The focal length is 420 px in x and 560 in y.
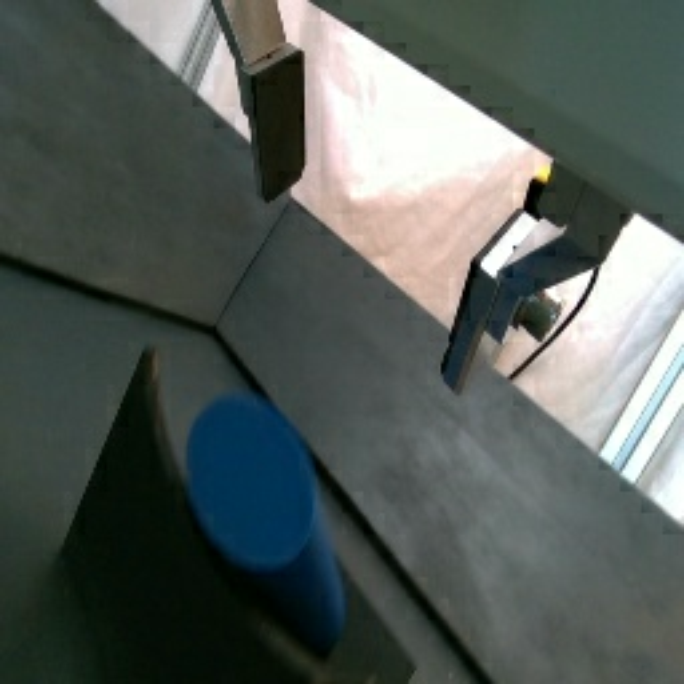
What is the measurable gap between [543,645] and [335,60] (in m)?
0.69

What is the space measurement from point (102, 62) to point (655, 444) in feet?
1.95

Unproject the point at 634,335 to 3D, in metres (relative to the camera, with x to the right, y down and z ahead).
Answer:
(0.335, -0.008, 0.461)

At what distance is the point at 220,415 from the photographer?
0.474ft

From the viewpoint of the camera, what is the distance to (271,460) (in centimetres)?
13.4

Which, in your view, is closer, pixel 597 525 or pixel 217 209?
pixel 597 525

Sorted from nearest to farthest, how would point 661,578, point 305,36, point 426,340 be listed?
point 661,578, point 426,340, point 305,36

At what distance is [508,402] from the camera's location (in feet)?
1.36

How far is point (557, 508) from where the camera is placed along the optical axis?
0.35 metres

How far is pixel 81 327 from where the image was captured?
0.31 m

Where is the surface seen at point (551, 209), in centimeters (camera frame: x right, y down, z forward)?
(4.8, -2.2, 9.1)

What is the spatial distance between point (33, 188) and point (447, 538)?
38.4 centimetres

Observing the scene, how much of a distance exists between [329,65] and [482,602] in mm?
661

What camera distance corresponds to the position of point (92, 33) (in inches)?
14.61

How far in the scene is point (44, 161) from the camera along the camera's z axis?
1.070 feet

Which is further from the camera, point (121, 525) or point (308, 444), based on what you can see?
point (308, 444)

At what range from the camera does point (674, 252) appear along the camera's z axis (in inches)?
17.86

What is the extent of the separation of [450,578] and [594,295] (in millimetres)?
326

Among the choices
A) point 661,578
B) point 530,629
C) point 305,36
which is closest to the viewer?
point 530,629

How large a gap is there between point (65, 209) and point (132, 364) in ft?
0.38

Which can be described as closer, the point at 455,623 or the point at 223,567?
the point at 223,567

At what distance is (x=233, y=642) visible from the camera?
12.2 centimetres

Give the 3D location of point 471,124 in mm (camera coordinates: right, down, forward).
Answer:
(194, -233, 586)
